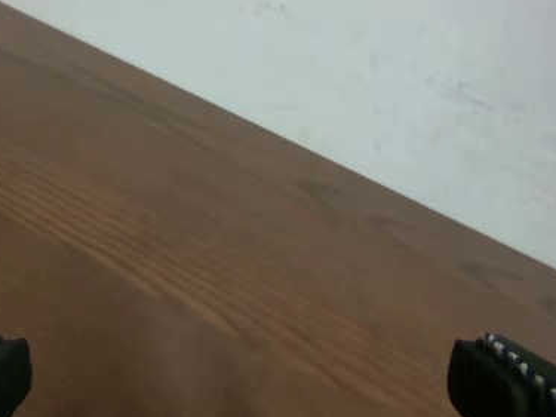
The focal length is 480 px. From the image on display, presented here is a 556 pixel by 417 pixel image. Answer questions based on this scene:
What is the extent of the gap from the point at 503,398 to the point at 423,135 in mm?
538

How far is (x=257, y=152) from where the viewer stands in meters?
0.566

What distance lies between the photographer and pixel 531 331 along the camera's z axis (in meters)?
0.491

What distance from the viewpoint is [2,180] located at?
1.151ft

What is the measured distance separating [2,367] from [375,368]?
305 mm

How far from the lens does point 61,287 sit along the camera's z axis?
29.8 centimetres

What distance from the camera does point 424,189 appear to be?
0.627m

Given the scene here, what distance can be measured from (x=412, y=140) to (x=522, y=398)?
0.542 meters

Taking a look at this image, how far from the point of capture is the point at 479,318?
1.547 ft

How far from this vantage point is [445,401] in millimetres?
361

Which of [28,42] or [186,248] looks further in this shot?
[28,42]

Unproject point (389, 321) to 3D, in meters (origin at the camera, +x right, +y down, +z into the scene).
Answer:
(0.091, 0.093, 0.410)

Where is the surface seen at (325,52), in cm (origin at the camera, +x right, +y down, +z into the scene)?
(5.5, -18.6, 57.3)

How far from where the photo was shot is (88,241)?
34.0cm

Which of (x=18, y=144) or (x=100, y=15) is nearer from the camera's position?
(x=18, y=144)

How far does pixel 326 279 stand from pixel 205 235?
0.366 feet

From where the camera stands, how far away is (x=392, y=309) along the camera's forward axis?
0.425 metres

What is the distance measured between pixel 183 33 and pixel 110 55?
0.110 meters

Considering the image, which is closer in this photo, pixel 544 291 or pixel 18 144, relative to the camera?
pixel 18 144

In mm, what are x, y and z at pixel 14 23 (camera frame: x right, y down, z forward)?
(-340, -239, 585)

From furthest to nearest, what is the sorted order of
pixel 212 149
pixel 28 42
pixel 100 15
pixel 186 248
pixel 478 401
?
pixel 100 15
pixel 28 42
pixel 212 149
pixel 186 248
pixel 478 401

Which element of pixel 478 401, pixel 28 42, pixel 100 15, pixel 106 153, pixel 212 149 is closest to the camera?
pixel 478 401

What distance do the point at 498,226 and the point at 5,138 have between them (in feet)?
1.871
